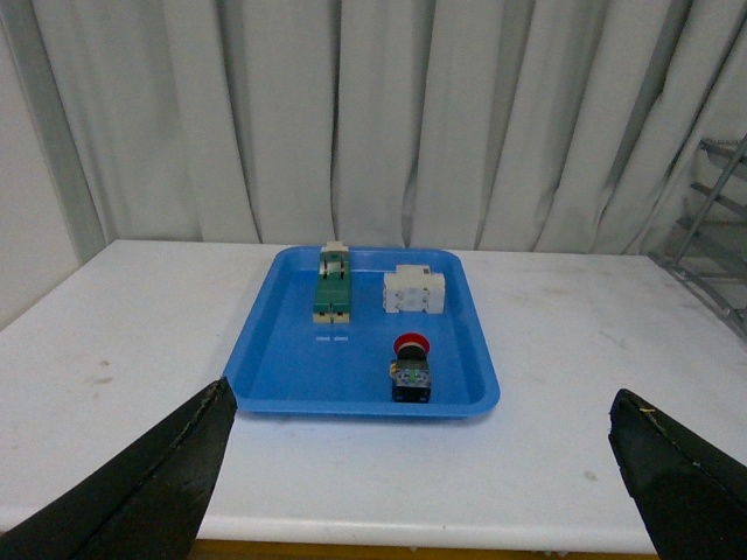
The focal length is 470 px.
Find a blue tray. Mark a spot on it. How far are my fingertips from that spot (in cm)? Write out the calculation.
Where the fingertips would meet: pixel (414, 385), depth ≈ 10.2 cm
Blue tray: pixel (292, 364), depth ≈ 50.4 cm
Ahead = object depth - fingertip depth = 50.4 - 10.2 = 40.2 cm
Right of the fingertips ≈ -9.6 cm
Down from the fingertips ≈ 6.3 cm
Total distance = √(ahead² + right² + down²) = √(40.2² + (-9.6)² + 6.3²) = 41.8 cm
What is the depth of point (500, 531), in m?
0.35
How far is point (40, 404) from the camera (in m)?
0.45
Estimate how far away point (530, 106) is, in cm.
61.7
